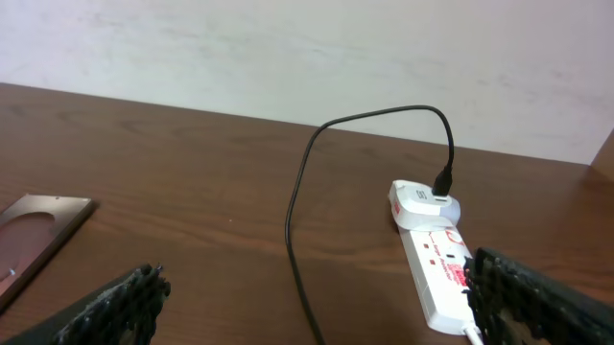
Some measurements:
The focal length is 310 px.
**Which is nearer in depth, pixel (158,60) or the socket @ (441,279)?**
the socket @ (441,279)

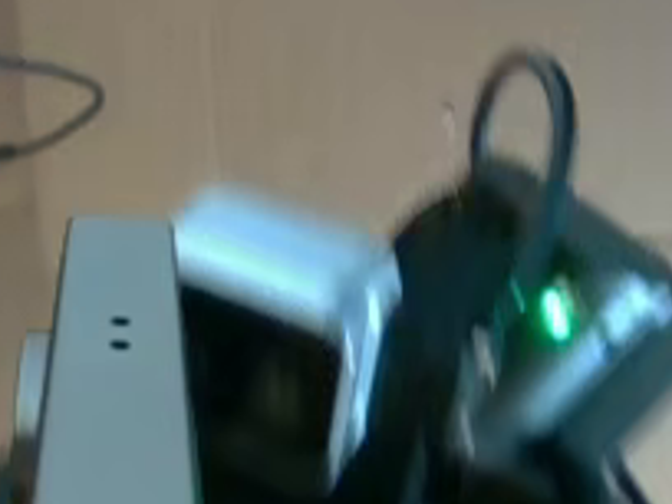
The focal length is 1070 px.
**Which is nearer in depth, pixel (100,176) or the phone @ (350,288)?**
the phone @ (350,288)

